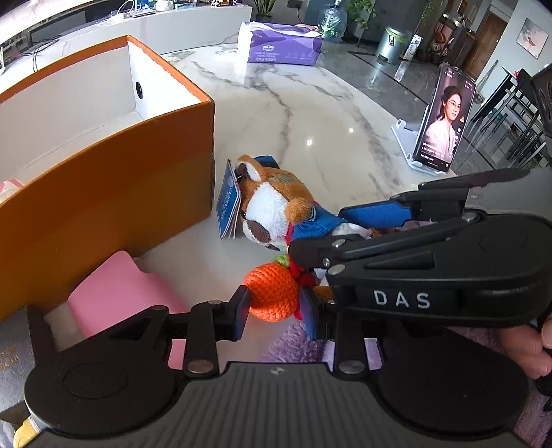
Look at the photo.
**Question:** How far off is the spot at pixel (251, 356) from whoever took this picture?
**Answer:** 17.1 cm

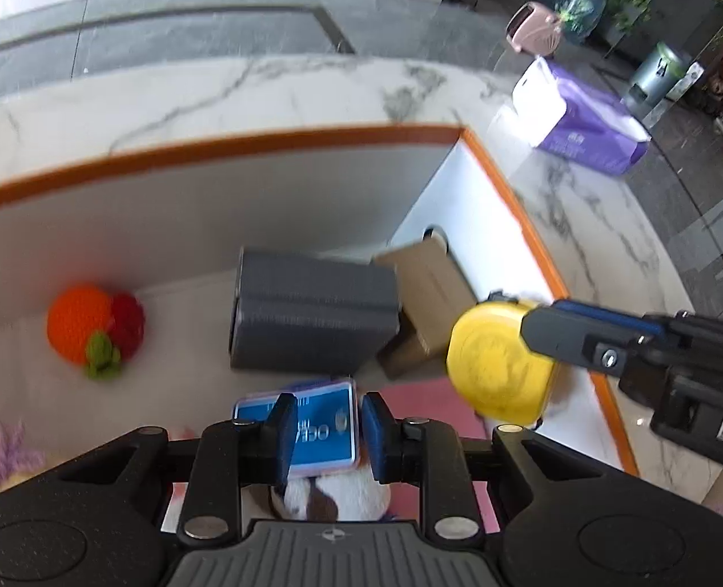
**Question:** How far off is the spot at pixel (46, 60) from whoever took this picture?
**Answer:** 78.3 cm

